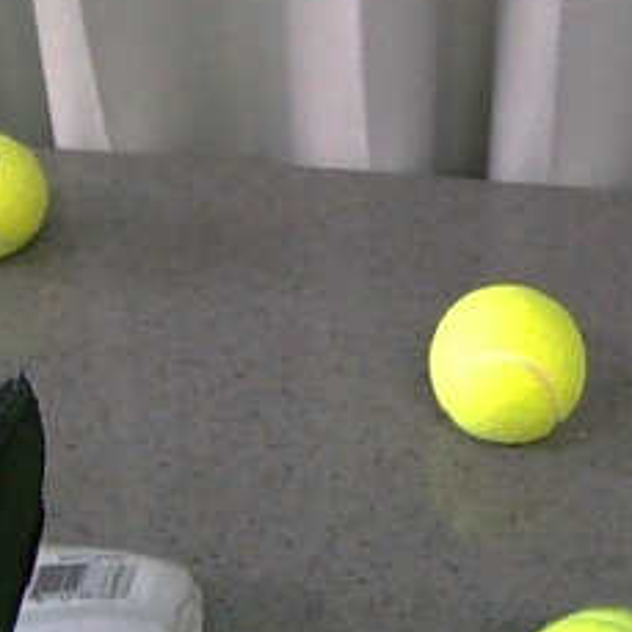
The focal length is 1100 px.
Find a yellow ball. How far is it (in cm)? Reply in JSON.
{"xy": [506, 351], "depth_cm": 44.8}
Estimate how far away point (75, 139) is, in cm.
70.4
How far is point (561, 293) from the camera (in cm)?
57.9
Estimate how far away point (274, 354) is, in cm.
53.3
